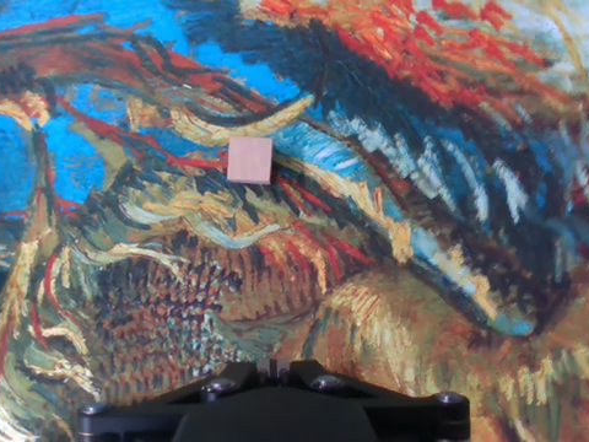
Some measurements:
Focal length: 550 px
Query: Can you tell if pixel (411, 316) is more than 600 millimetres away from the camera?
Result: nope
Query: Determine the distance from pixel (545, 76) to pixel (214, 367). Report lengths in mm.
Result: Pixel (545, 76) and pixel (214, 367) are 321 millimetres apart.
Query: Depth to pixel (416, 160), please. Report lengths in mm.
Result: Measured from the camera, pixel (416, 160) is 407 millimetres away.
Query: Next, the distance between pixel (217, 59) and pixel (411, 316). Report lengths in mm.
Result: Going straight from pixel (217, 59) to pixel (411, 316) covers 235 millimetres.
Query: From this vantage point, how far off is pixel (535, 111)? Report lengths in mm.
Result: From the lens, pixel (535, 111) is about 410 millimetres away.
